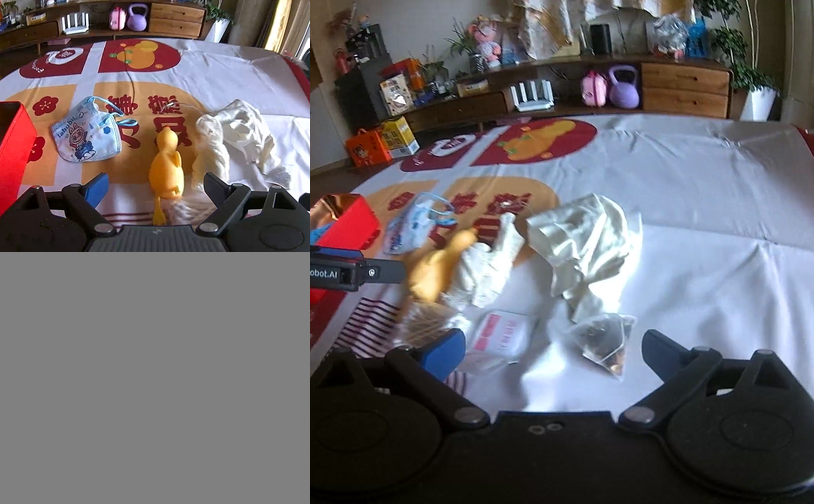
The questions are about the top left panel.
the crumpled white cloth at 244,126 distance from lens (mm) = 255
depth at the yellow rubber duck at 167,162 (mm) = 199
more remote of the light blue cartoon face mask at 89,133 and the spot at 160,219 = light blue cartoon face mask at 89,133
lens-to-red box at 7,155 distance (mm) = 163
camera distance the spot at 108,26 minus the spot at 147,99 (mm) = 1179
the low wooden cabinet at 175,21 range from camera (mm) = 1433
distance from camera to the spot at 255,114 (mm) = 281
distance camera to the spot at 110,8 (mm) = 1501
